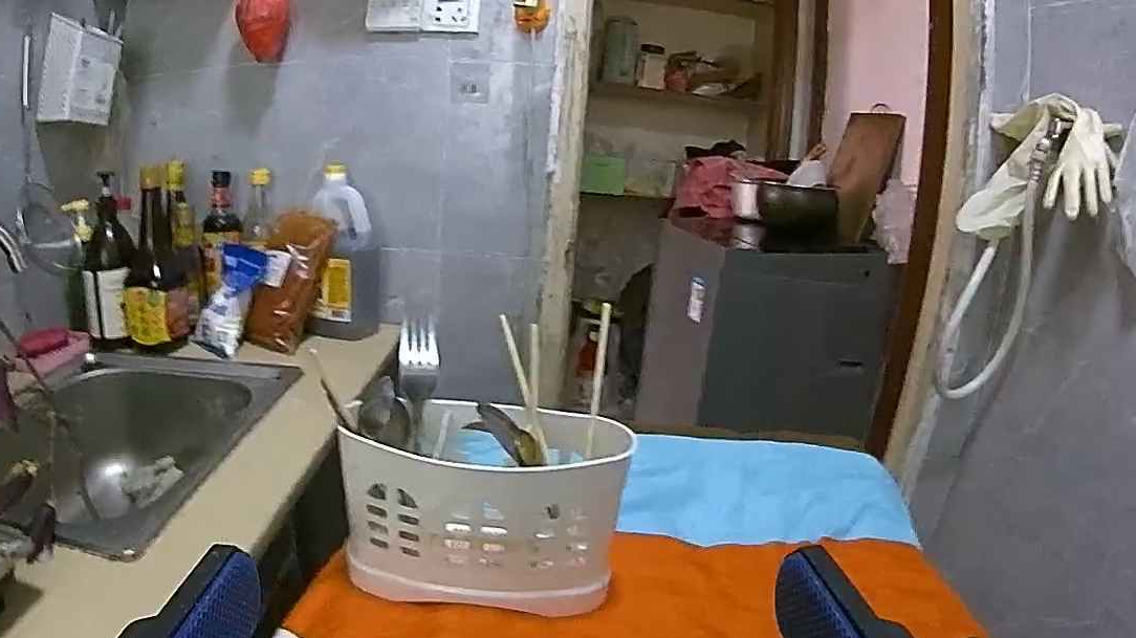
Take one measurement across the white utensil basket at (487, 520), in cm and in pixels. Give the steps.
True size ≈ 18.0 cm
Opposite edges: (349, 525), (617, 515)
Apparent size = sqrt((617 - 349)^2 + (525 - 515)^2) = 268 px
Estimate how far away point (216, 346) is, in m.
0.848
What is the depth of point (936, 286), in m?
0.984
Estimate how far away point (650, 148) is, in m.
2.194
